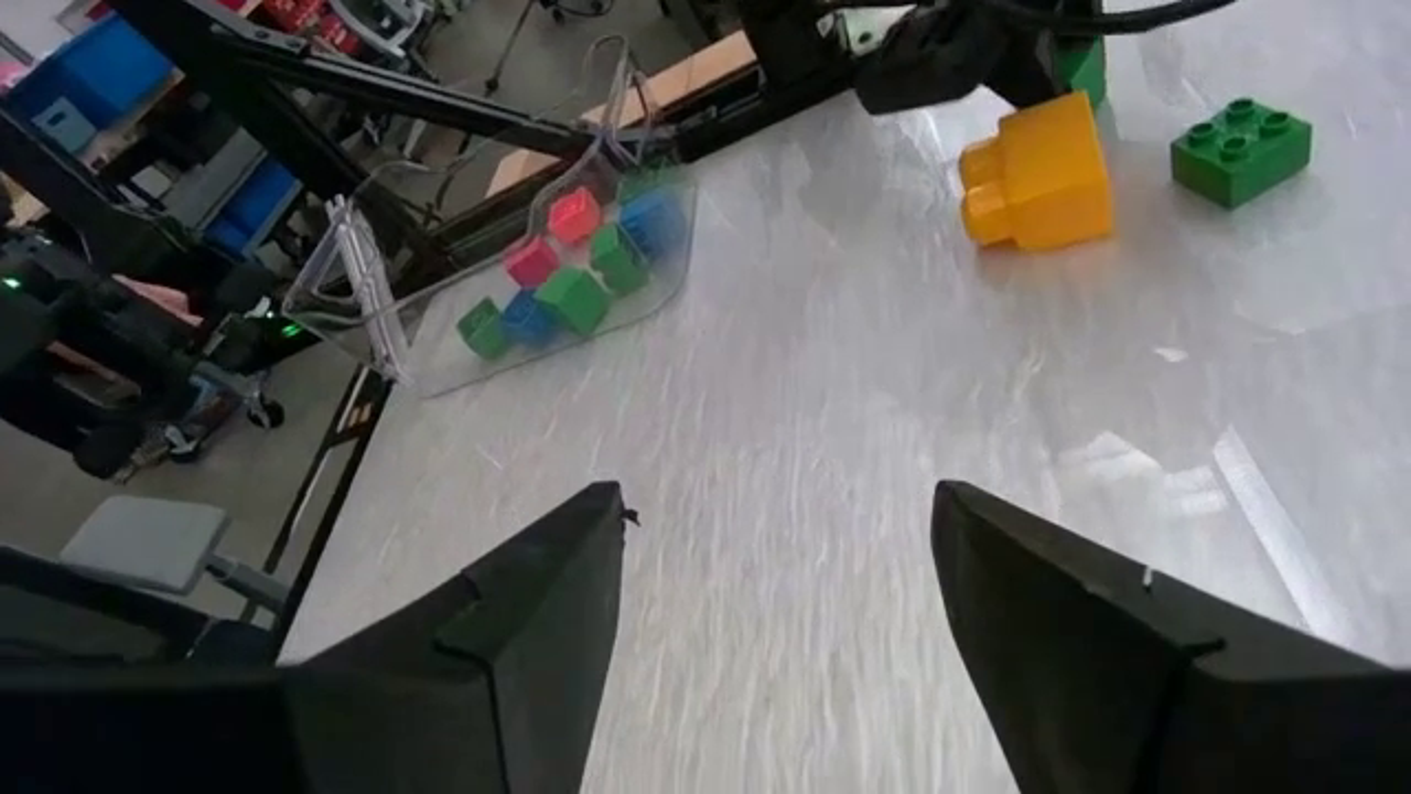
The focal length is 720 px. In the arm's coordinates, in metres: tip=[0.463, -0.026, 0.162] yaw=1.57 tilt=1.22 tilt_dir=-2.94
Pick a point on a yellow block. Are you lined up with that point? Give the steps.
Yellow block: pixel (1037, 201)
Spot straight below the gripper: below the image
Offset right in the image ≈ 0.087 m
Offset up in the image ≈ 0.211 m
Image right, in the arm's axes = (cos(yaw), sin(yaw)) = (cos(1.57), sin(1.57)) = (0.001, 1.000)
Image up, in the arm's axes = (-sin(yaw), cos(yaw)) = (-1.000, 0.001)
Move = offset right · image right + offset up · image up = 0.087 · (0.001, 1.000) + 0.211 · (-1.000, 0.001) = (-0.211, 0.087) m
New position = tip + move = (0.463, -0.026) + (-0.211, 0.087) = (0.252, 0.061) m
Length of the move = √((-0.211)² + 0.087²) = 0.228 m
Lined up (within 0.02 m)? 0.228 ≥ 0.02, so no
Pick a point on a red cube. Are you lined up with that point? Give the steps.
Red cube: pixel (532, 261)
Spot straight below the gripper: below the image
Offset right in the image ≈ -0.166 m
Offset up in the image ≈ 0.293 m
Image right, in the arm's axes = (cos(yaw), sin(yaw)) = (cos(1.57), sin(1.57)) = (0.001, 1.000)
Image up, in the arm's axes = (-sin(yaw), cos(yaw)) = (-1.000, 0.001)
Move = offset right · image right + offset up · image up = -0.166 · (0.001, 1.000) + 0.293 · (-1.000, 0.001) = (-0.293, -0.166) m
New position = tip + move = (0.463, -0.026) + (-0.293, -0.166) = (0.170, -0.192) m
Length of the move = √((-0.293)² + (-0.166)²) = 0.337 m
Lined up (within 0.02 m)? 0.337 ≥ 0.02, so no
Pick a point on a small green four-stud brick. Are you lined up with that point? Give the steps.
Small green four-stud brick: pixel (1242, 151)
Spot straight below the gripper: below the image
Offset right in the image ≈ 0.157 m
Offset up in the image ≈ 0.195 m
Image right, in the arm's axes = (cos(yaw), sin(yaw)) = (cos(1.57), sin(1.57)) = (0.001, 1.000)
Image up, in the arm's axes = (-sin(yaw), cos(yaw)) = (-1.000, 0.001)
Move = offset right · image right + offset up · image up = 0.157 · (0.001, 1.000) + 0.195 · (-1.000, 0.001) = (-0.195, 0.157) m
New position = tip + move = (0.463, -0.026) + (-0.195, 0.157) = (0.268, 0.131) m
Length of the move = √((-0.195)² + 0.157²) = 0.250 m
Lined up (within 0.02 m)? 0.250 ≥ 0.02, so no
